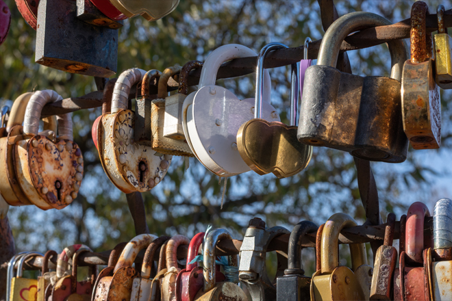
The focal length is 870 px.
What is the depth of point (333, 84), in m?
0.655
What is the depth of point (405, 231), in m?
0.673
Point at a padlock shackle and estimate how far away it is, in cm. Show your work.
Position in the image: (354, 26)
Opposite edges: (324, 33), (407, 50)
Size in pixels = √((407 - 324)² + (50 - 33)²) = 85 px
Actual size ≈ 6.6 cm
Depth = focal length × actual size / size in pixels = 870 × 6.6 / 85 = 67.6 cm
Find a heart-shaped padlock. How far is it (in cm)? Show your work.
Position in the image: (220, 115)
Opposite edges: (215, 172), (230, 44)
Size in pixels = √((230 - 215)² + (172 - 44)²) = 129 px
Actual size ≈ 11.2 cm
Depth = focal length × actual size / size in pixels = 870 × 11.2 / 129 = 75.5 cm
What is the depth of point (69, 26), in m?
0.849
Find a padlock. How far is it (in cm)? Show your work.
Position in the image: (353, 99)
Opposite edges: (342, 16), (363, 158)
Size in pixels = √((363 - 342)² + (158 - 16)²) = 144 px
Actual size ≈ 10.8 cm
Depth = focal length × actual size / size in pixels = 870 × 10.8 / 144 = 65.2 cm
